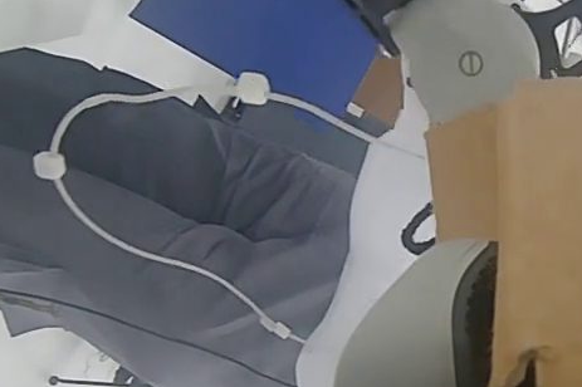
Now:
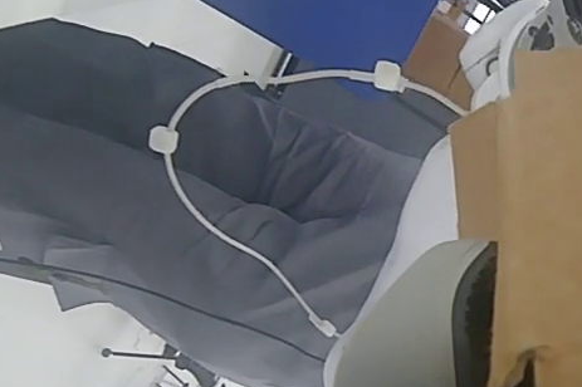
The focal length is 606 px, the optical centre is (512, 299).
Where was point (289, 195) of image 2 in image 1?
[244, 215]
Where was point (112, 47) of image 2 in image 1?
[67, 71]
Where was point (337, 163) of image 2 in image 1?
[292, 184]
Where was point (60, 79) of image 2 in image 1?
[12, 102]
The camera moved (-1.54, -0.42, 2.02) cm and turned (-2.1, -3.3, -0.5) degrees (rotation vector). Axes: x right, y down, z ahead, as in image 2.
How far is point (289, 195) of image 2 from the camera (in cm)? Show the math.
Same point in image 1: (244, 215)
Lens distortion: small
Corrected for the turn = (244, 215) rotated by (2.1, 3.3, 0.5) degrees = (284, 192)
Parallax in x = 284 - 289 = -5 px, too small to triangulate
Depth by eye ≈ 84.2 cm
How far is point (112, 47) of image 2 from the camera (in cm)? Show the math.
Same point in image 1: (67, 71)
Lens distortion: too large to triangulate
Depth by eye ≈ 77.0 cm
